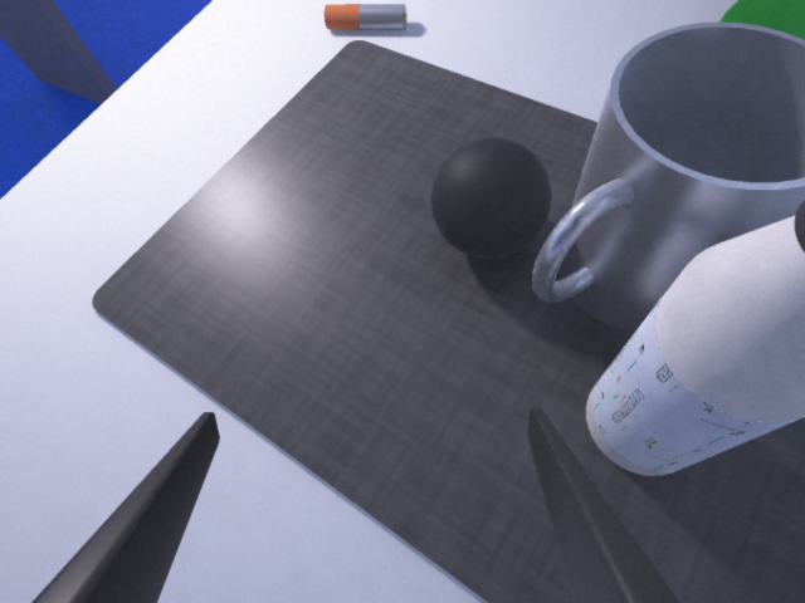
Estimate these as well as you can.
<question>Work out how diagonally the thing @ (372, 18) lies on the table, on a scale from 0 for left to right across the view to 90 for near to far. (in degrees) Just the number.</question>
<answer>9</answer>
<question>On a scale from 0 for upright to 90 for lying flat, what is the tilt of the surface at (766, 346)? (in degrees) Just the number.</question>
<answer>22</answer>
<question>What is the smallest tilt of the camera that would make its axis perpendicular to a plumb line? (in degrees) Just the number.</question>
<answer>62</answer>
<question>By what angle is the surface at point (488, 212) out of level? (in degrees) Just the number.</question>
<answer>50</answer>
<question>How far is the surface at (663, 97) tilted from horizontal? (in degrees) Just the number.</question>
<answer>90</answer>
